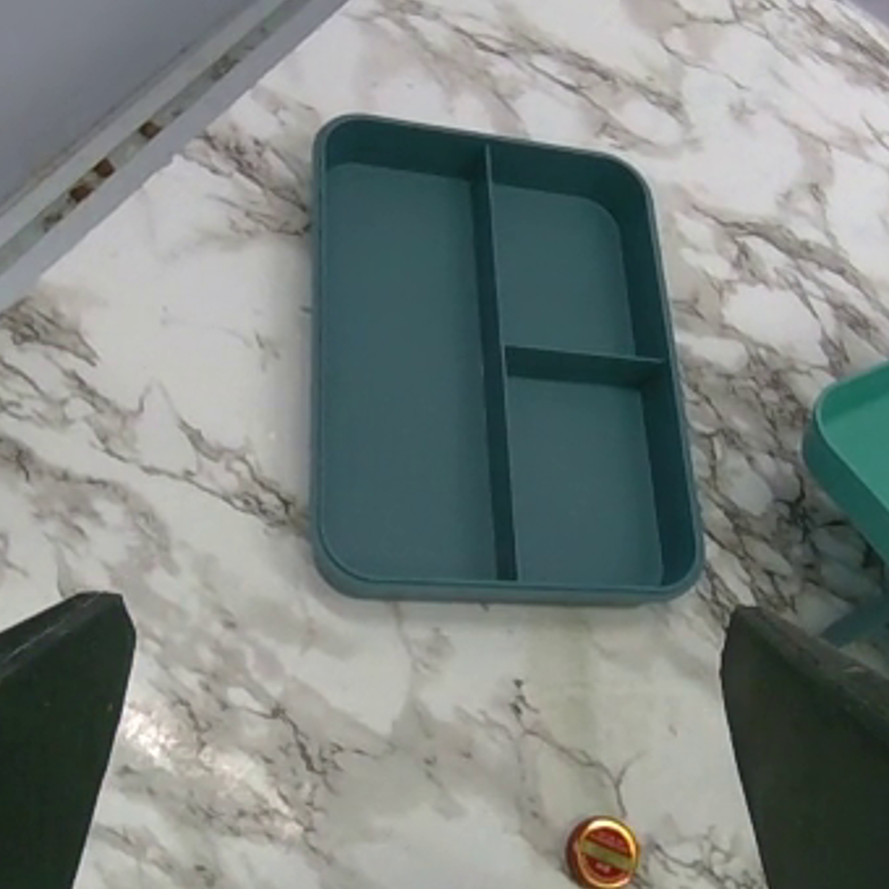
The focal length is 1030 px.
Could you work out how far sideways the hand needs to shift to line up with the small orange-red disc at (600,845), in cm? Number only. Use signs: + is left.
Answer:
-5.8
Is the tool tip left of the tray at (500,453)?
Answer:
Yes.
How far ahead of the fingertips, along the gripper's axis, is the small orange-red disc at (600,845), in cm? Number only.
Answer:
6.2
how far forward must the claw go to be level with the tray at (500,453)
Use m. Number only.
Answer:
0.205
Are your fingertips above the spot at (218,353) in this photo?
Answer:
No.
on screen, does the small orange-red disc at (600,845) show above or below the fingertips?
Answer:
Below.
